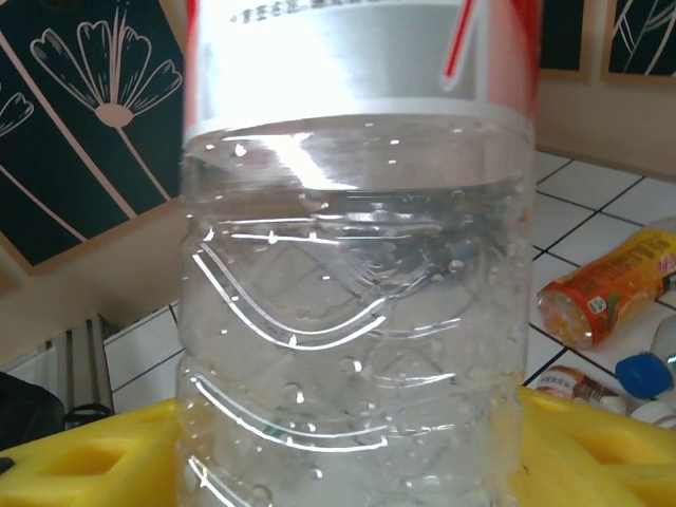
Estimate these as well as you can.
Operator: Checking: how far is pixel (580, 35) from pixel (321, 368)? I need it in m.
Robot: Close to 0.679 m.
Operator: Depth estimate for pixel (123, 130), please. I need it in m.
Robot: I'd estimate 0.552 m.
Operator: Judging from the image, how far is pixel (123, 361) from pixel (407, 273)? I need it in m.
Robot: That's roughly 0.556 m.
